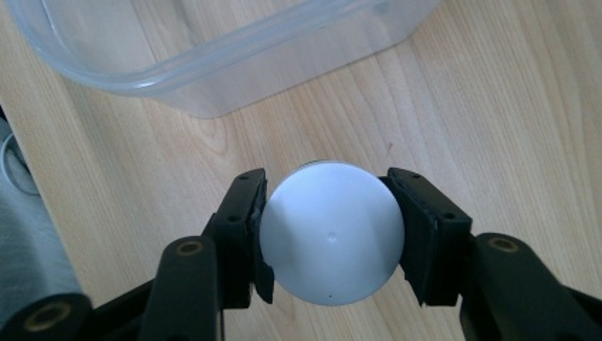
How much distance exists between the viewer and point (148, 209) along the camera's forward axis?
0.648 feet

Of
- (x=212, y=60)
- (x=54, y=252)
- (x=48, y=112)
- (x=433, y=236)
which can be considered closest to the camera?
(x=433, y=236)

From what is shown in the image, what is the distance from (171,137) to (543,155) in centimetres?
24.6

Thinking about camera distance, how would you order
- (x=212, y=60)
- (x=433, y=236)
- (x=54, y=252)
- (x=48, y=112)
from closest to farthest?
(x=433, y=236) < (x=212, y=60) < (x=48, y=112) < (x=54, y=252)

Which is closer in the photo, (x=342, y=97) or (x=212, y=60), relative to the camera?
(x=212, y=60)

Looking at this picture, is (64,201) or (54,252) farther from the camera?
(54,252)

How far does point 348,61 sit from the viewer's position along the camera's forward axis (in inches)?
7.69

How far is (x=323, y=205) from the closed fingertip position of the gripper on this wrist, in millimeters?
29

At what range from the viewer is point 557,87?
0.671 feet

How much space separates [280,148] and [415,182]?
0.12m

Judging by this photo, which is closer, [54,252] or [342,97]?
[342,97]

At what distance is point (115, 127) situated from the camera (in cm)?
19.7

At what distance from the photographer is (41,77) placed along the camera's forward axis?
195mm

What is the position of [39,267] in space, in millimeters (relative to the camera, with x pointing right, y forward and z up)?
(-214, 251, -80)

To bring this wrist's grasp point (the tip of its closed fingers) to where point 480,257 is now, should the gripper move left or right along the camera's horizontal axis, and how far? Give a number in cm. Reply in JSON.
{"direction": "right", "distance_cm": 2.9}

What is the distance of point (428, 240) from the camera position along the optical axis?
0.07 m

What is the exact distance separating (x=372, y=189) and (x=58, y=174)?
0.21 meters

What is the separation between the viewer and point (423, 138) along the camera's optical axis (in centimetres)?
20.2

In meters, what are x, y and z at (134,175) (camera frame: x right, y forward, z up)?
(-0.107, 0.197, -0.003)

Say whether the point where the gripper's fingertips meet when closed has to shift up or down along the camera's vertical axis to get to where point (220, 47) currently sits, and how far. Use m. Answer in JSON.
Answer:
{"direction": "up", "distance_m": 0.046}

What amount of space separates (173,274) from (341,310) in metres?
0.17

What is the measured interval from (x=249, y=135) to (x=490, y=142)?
6.26 inches

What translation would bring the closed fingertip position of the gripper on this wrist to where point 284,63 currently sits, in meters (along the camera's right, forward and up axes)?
(-0.017, 0.038, 0.059)

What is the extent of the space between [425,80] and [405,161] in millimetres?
55

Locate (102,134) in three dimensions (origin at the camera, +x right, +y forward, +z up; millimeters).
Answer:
(-127, 197, 23)

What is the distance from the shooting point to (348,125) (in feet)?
0.66

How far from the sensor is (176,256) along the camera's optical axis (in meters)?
0.07
